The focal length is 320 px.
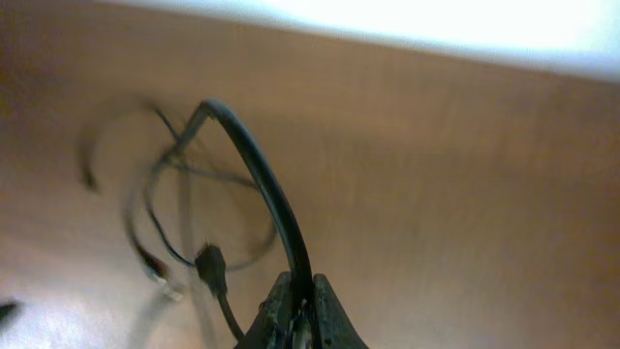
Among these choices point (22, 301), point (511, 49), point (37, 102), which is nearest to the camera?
point (511, 49)

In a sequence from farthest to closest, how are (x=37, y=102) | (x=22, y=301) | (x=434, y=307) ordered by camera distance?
(x=37, y=102) > (x=22, y=301) > (x=434, y=307)

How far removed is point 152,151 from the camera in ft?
1.490

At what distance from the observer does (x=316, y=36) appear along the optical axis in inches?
17.50

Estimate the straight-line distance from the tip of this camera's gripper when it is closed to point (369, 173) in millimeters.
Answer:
329

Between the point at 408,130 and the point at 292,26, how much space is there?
222mm

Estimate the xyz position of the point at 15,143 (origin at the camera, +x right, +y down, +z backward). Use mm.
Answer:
(-455, -46, -485)

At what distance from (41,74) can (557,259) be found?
777 mm

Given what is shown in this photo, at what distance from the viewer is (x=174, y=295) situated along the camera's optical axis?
0.423 meters

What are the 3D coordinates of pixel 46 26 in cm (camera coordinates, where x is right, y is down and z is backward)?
(-42.2, -23.8, -50.5)

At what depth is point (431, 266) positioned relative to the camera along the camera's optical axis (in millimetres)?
387

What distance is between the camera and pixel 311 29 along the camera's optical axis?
1.466 ft

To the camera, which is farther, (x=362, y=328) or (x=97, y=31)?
(x=97, y=31)

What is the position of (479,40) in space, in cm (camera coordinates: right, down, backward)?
(22.8, -17.7, -41.5)

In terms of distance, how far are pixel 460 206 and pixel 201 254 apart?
13.56 inches

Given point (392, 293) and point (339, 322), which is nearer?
point (339, 322)

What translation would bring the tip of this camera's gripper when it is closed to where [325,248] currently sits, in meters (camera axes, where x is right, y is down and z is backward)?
(0.024, 0.062, -0.311)

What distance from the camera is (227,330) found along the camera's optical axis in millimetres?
409

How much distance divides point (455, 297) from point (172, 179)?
40.2 cm

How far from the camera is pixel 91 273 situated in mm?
442

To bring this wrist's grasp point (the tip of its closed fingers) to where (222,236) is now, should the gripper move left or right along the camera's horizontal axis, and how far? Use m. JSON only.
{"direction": "left", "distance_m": 0.115}

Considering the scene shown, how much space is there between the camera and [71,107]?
18.92 inches

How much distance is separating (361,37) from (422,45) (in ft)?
0.272

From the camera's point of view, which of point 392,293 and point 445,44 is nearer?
point 392,293

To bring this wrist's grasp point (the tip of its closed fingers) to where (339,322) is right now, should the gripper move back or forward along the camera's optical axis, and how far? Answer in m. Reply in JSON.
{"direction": "back", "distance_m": 0.031}

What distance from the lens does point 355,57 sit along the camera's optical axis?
0.434 metres

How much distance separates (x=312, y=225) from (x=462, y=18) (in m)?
0.332
